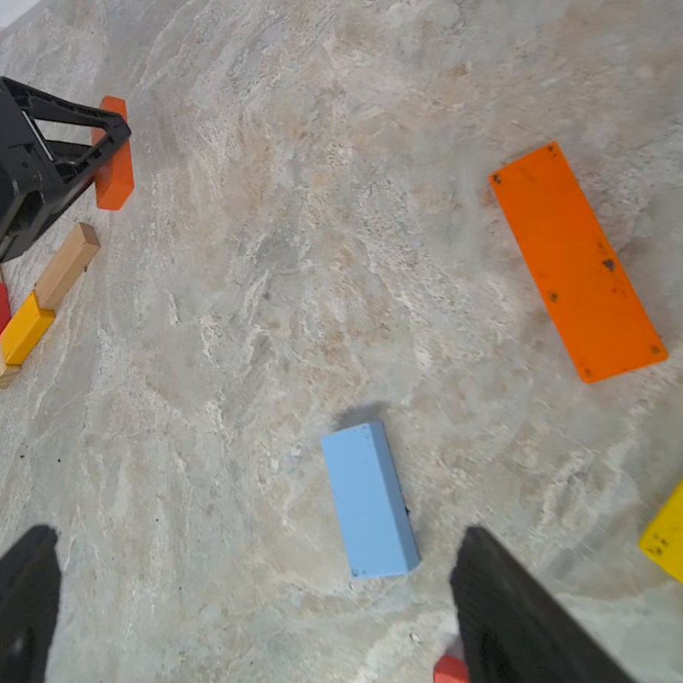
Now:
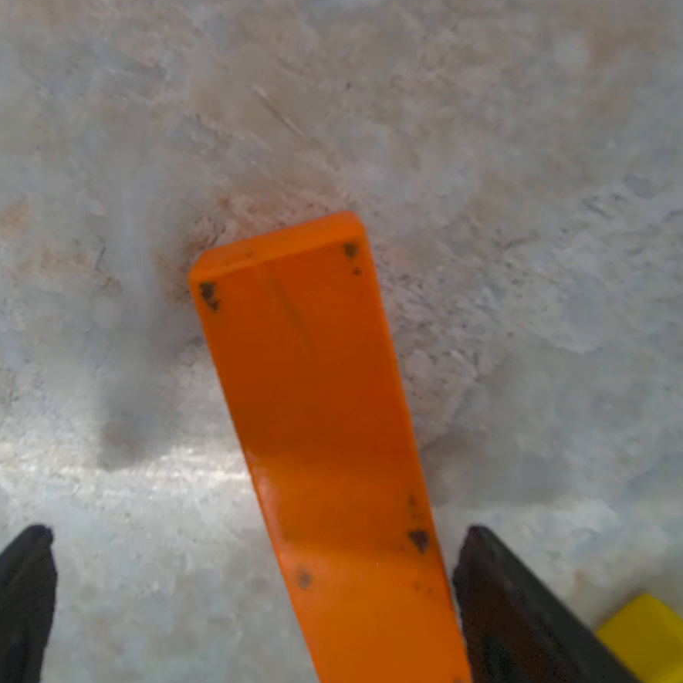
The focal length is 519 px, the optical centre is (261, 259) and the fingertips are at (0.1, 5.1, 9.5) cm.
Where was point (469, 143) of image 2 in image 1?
[607, 114]
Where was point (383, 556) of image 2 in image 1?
[592, 276]
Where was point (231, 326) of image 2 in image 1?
[506, 188]
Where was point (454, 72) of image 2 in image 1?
[593, 93]
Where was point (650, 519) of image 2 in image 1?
out of view
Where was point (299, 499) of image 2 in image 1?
[545, 254]
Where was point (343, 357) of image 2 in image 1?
[555, 190]
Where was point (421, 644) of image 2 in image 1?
[626, 326]
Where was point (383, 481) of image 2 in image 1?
[584, 240]
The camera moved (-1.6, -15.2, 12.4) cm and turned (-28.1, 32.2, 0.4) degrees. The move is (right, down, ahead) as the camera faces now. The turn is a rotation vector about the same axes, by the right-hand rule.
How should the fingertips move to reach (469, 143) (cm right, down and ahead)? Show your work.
In image 1: (607, 114)
Lens distortion: small
With the camera's turn undone = (607, 114) rotated by (28.1, -32.2, -0.4) degrees = (309, -169)
Shift in y = -169 - 143 = -312 px
Pixels from centre = -169 - 259 = -428 px
Depth = (focal length · move down - pixels from centre · move ahead) / shift = (519 · (-15.2) - (-428) · 12.4) / (-312) = (-7888.8 - (-5307.2)) / (-312) = -2581.6 / (-312) = 8.3 cm
Right of the camera = (x - centre x) · depth / focal length = (469 - 261) · 8.3 / 519 = 3.3 cm
Down from the camera = (y - centre y) · depth / focal length = (143 - 259) · 8.3 / 519 = -1.9 cm
Offset = (right, down, depth) - fingertips = (3.3, -1.9, 8.3) - (0.1, 5.1, 9.5) = (3.2, -7.0, -1.2) cm
Between the fingers? no
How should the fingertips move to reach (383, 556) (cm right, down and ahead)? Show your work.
In image 1: (592, 276)
Lens distortion: small
With the camera's turn undone = (592, 276) rotated by (28.1, -32.2, -0.4) degrees = (273, 16)
Shift in y = 16 - 556 = -540 px
Pixels from centre = 16 - 259 = -243 px
Depth = (focal length · move down - pixels from centre · move ahead) / shift = (519 · (-15.2) - (-243) · 12.4) / (-540) = (-7888.8 - (-3013.2)) / (-540) = -4875.6 / (-540) = 9.0 cm
Right of the camera ≈ 2.1 cm
Down from the camera ≈ 4.8 cm
Offset = (right, down, depth) - fingertips = (2.1, 4.8, 9.0) - (0.1, 5.1, 9.5) = (2.0, -0.3, -0.5) cm
Between the fingers? maybe
